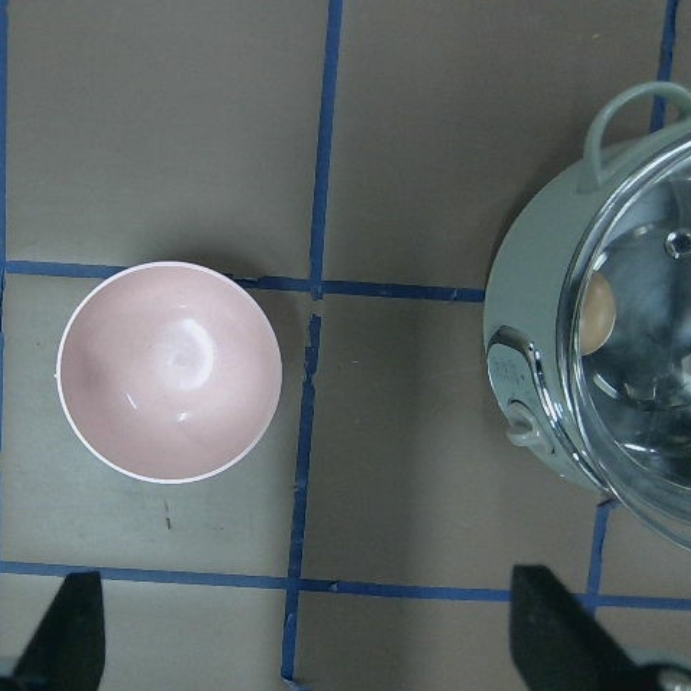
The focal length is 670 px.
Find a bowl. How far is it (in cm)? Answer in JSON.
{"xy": [167, 375], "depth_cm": 50.5}
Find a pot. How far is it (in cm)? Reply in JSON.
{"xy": [596, 313], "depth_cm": 43.1}
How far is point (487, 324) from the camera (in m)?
0.460
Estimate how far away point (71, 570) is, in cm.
52.9
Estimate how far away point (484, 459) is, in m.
0.518
